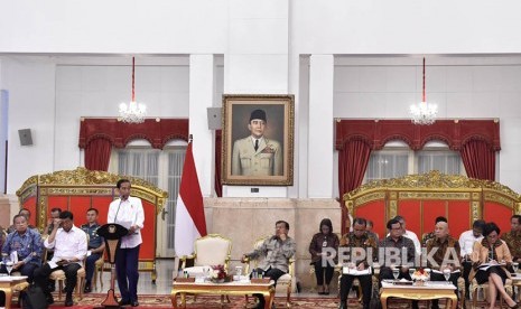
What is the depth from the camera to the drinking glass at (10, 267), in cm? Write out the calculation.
Edge pixels: (9, 261), (9, 274)
Actual size parallel to the image plane ≈ 19.1 cm
Apparent size = 274 − 261 = 13 px
Focal length ≈ 870 px
Depth = focal length × actual size ÷ apparent size = 870 × 19.1 ÷ 13 = 1278.2 cm
